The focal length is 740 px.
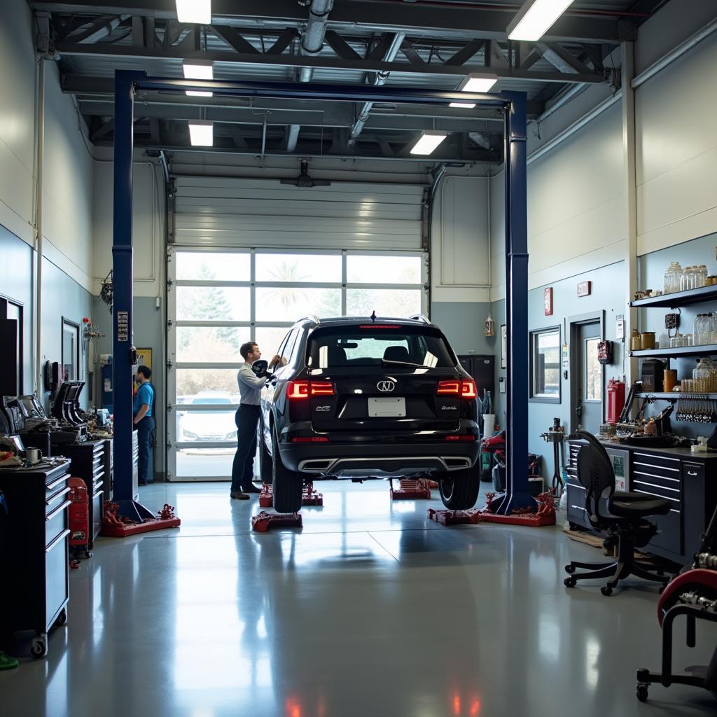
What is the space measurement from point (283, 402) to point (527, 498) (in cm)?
290

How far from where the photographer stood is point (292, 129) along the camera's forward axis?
10445 millimetres

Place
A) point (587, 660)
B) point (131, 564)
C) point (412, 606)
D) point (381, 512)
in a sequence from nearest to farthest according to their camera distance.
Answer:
1. point (587, 660)
2. point (412, 606)
3. point (131, 564)
4. point (381, 512)

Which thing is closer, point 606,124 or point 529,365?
point 606,124

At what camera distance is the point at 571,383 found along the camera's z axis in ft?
30.0

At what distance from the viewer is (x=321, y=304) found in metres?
11.7

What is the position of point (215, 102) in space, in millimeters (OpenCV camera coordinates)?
(-1801, -3218, 9258)

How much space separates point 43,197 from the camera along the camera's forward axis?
761 centimetres

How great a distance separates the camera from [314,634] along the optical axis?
382 cm

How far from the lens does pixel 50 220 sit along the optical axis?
26.2ft

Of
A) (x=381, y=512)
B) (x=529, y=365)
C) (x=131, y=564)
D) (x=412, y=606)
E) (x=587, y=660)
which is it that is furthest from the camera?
(x=529, y=365)

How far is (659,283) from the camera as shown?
7.10 metres

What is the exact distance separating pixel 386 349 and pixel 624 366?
320cm

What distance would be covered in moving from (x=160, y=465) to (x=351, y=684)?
8.40 meters

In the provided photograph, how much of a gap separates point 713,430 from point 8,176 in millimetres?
6390

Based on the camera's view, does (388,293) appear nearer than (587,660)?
No

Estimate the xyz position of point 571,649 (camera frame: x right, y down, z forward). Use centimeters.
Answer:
(104, 143, 361)

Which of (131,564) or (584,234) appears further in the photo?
(584,234)

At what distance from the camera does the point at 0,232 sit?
601 centimetres

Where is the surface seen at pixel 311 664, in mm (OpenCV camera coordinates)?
(-218, 1411, 3391)

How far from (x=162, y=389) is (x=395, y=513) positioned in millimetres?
4924

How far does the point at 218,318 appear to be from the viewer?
11367mm

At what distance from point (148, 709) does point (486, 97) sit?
627 centimetres
